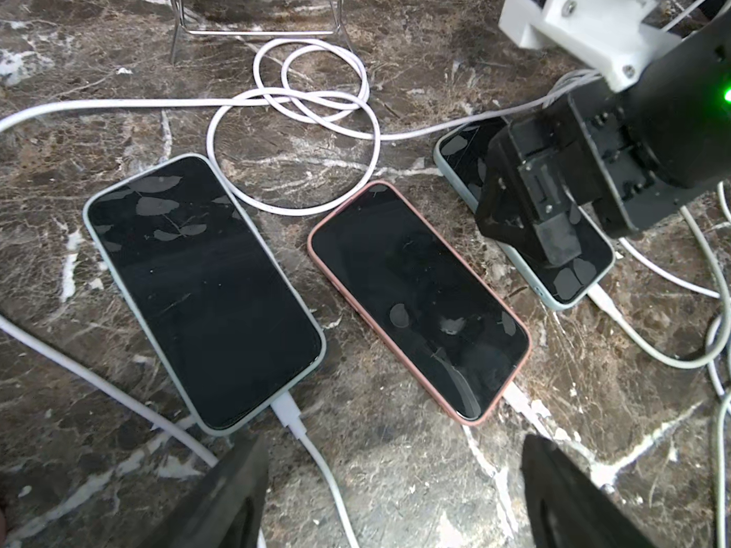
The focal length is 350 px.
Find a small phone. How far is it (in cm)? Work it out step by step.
Pixel: (459, 338)
Edge pixels: (341, 205), (504, 389)
Apparent span = sqrt((504 - 341)^2 + (389 - 205)^2) = 246 px
Actual span: about 15.1 cm
Distance = focal length * actual span / apparent span = 350 * 15.1 / 246 = 21.5 cm
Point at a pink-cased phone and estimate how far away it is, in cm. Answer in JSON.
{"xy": [355, 303], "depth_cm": 21.5}
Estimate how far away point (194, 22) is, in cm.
27.4
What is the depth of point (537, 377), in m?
0.232
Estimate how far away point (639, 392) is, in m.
0.243
